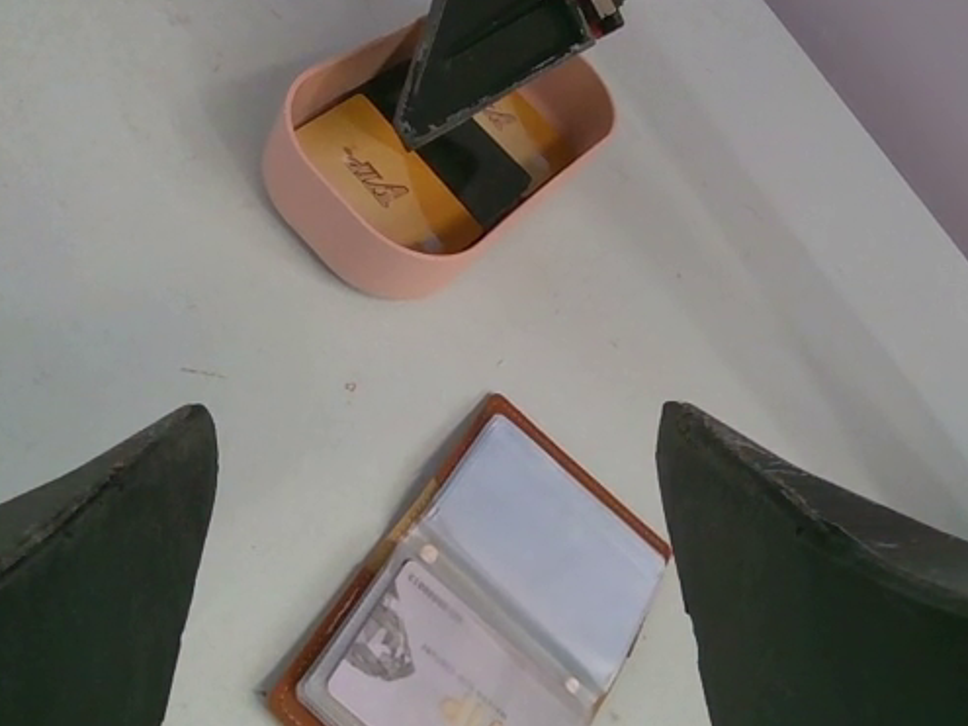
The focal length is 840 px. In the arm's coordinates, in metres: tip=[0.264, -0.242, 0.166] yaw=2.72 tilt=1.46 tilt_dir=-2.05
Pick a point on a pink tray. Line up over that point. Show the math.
Pink tray: pixel (390, 271)
Going straight down, the gripper lands at: (212, 616)
Error right in the image ≈ 0.046 m
Error up in the image ≈ 0.135 m
Image right, in the arm's axes = (cos(yaw), sin(yaw)) = (cos(2.72), sin(2.72)) = (-0.912, 0.409)
Image up, in the arm's axes = (-sin(yaw), cos(yaw)) = (-0.409, -0.912)
Move = error right * image right + error up * image up = 0.046 * (-0.912, 0.409) + 0.135 * (-0.409, -0.912) = (-0.097, -0.104) m
New position = tip + move = (0.264, -0.242) + (-0.097, -0.104) = (0.167, -0.346) m
Distance to move = sqrt((-0.097)^2 + (-0.104)^2) = 0.142 m
Already lined up (within 0.02 m)? 0.142 >= 0.02, so no
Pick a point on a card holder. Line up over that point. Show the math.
Card holder: pixel (448, 680)
Going straight down, the gripper lands at: (212, 616)
Error right in the image ≈ 0.079 m
Error up in the image ≈ -0.015 m
Image right, in the arm's axes = (cos(yaw), sin(yaw)) = (cos(2.72), sin(2.72)) = (-0.912, 0.409)
Image up, in the arm's axes = (-sin(yaw), cos(yaw)) = (-0.409, -0.912)
Move = error right * image right + error up * image up = 0.079 * (-0.912, 0.409) + (-0.015) * (-0.409, -0.912) = (-0.066, 0.046) m
New position = tip + move = (0.264, -0.242) + (-0.066, 0.046) = (0.198, -0.196) m
Distance to move = sqrt((-0.066)^2 + 0.046^2) = 0.080 m
Already lined up (within 0.02 m)? 0.080 >= 0.02, so no
